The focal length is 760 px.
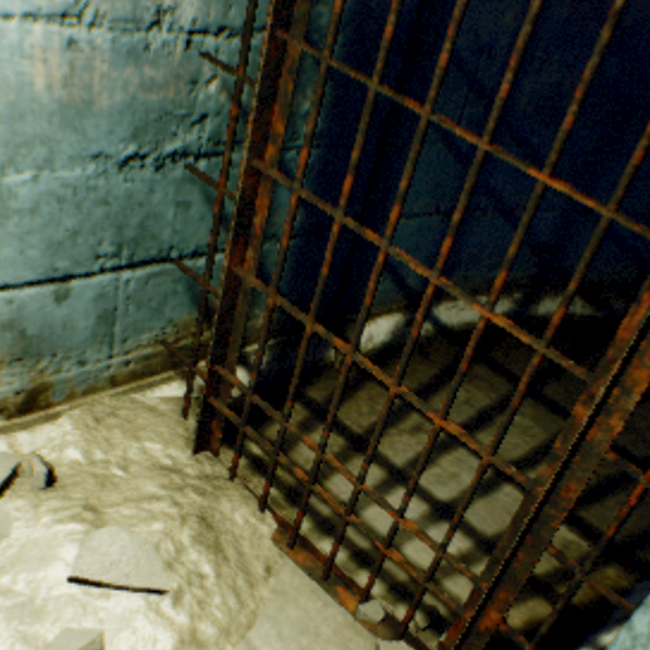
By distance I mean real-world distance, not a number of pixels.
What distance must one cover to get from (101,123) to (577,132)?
2472 millimetres

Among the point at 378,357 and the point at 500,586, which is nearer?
the point at 500,586

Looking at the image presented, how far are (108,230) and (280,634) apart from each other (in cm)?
124

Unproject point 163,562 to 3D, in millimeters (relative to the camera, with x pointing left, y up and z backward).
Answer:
(444, -664, -2049)

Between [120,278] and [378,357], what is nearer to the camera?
[120,278]

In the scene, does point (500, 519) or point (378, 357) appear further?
point (378, 357)

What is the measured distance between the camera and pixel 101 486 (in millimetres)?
2279

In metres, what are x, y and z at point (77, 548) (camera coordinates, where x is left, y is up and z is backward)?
(0.66, -0.61, -2.01)

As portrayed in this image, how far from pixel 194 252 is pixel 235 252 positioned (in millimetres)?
402

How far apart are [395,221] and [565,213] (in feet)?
8.31

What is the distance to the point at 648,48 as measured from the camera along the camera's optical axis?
3711 millimetres

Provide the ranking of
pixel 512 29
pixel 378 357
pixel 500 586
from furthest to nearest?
pixel 378 357 → pixel 512 29 → pixel 500 586

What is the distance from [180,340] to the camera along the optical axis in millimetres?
2704

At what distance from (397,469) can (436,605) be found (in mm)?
709

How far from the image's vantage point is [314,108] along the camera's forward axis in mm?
1895

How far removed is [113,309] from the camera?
241 cm

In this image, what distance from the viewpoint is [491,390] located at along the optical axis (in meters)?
3.53

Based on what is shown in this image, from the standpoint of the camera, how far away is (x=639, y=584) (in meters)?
2.52

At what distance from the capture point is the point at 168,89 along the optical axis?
7.19 ft

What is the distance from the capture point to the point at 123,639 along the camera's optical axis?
1.88 meters

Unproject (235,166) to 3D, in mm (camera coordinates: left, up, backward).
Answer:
(267, 457, -2500)

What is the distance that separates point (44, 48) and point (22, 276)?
0.56 m

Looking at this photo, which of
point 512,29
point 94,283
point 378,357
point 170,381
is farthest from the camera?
point 378,357
